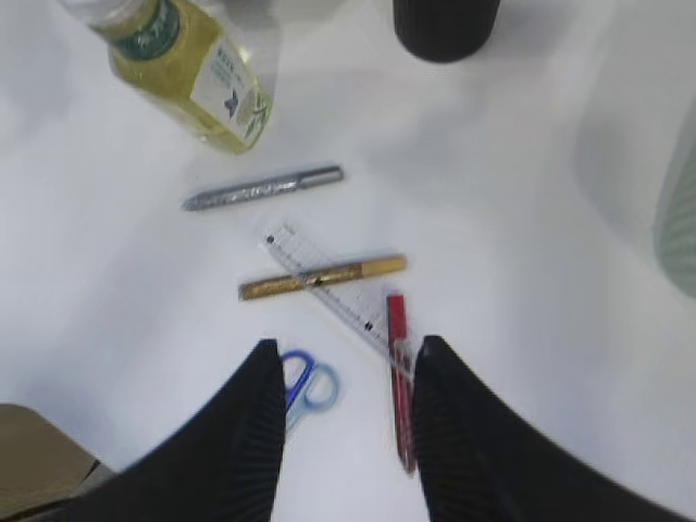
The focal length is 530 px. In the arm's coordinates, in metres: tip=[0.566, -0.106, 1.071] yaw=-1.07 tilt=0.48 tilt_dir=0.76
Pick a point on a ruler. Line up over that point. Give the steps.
Ruler: at (327, 285)
Going straight down, the gripper lands at: (389, 288)
Gap right in the picture: about -0.048 m
Gap up in the picture: about 0.002 m
Picture right, in the arm's axes = (cos(yaw), sin(yaw)) = (cos(-1.07), sin(-1.07)) = (0.480, -0.877)
Picture up, in the arm's axes = (-sin(yaw), cos(yaw)) = (0.877, 0.480)
Move = gap right * picture right + gap up * picture up = -0.048 * (0.480, -0.877) + 0.002 * (0.877, 0.480) = (-0.021, 0.043) m
New position = tip + move = (0.566, -0.106) + (-0.021, 0.043) = (0.545, -0.063) m
Distance to move = sqrt((-0.021)^2 + 0.043^2) = 0.048 m
Lined up before the move (within 0.02 m)? 0.048 >= 0.02, so no
